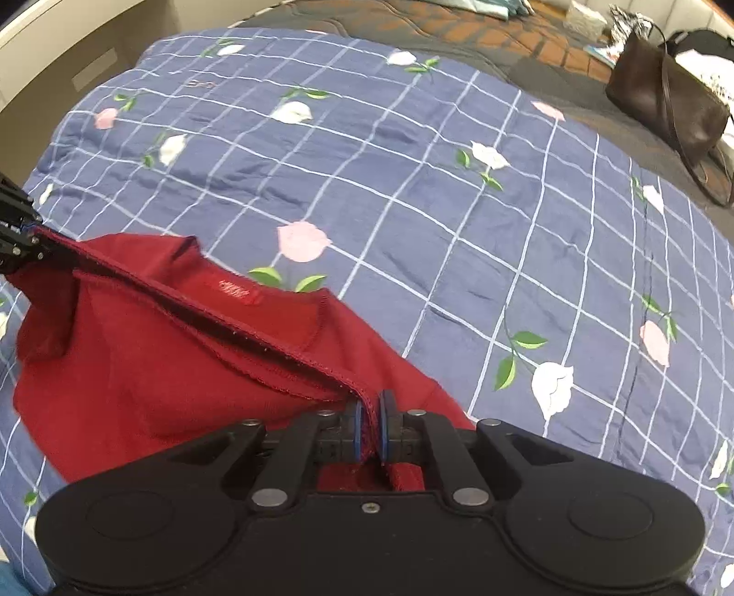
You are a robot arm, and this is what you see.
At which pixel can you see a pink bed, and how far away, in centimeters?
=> This photo doesn't show any pink bed.
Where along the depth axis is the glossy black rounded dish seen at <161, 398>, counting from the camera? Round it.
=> This image doesn't seem to have a glossy black rounded dish in it.
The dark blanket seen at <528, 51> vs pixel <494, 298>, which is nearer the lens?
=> pixel <494, 298>
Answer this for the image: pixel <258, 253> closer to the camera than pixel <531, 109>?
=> yes
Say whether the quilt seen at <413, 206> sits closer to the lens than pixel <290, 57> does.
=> yes
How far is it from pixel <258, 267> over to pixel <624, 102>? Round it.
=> 80 cm
